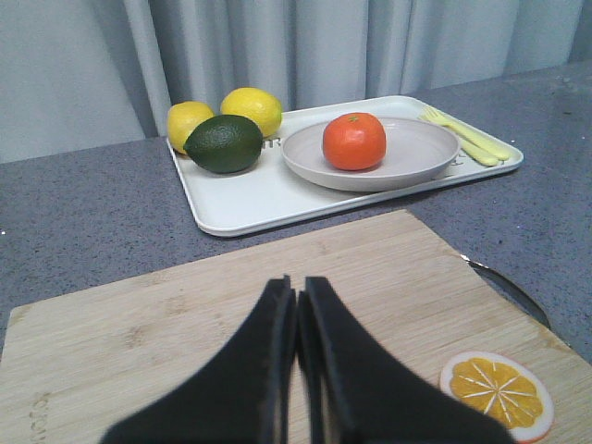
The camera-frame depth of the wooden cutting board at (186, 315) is 31.1 centimeters.
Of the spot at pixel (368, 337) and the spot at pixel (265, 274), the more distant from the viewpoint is the spot at pixel (265, 274).
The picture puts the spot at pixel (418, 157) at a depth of 54.3 centimeters.
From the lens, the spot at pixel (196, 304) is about 32.1 centimeters away.
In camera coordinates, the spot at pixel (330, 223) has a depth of 42.8 centimeters.
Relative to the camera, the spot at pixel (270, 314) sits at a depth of 9.2 centimeters.
